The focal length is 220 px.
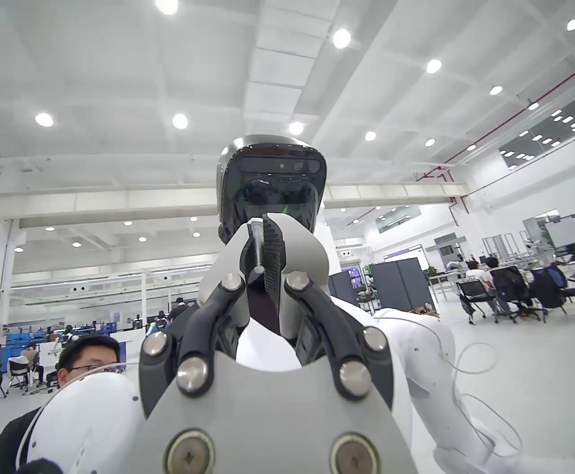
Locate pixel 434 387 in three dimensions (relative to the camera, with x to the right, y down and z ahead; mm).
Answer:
(263, 259, 324)

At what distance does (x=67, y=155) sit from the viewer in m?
4.071

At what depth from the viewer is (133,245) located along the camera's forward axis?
255.98 inches

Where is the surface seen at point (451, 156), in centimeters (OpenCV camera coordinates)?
(586.6, -240.8, 669.0)

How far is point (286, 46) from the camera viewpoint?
3.081 m

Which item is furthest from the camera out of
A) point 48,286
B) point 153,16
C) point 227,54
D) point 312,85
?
point 48,286

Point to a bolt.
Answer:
(257, 245)

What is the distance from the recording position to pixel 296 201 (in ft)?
1.048

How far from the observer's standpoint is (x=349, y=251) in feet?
22.149

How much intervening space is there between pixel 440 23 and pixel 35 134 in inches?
280.89

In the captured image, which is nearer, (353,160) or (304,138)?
(304,138)

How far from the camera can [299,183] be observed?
0.306 metres

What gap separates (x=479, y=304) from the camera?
10.680 feet

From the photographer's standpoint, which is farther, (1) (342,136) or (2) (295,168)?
(1) (342,136)

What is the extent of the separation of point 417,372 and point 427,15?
4873mm

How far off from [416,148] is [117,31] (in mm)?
7021

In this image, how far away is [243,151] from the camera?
26.8 cm

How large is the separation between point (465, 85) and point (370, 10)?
2959 millimetres
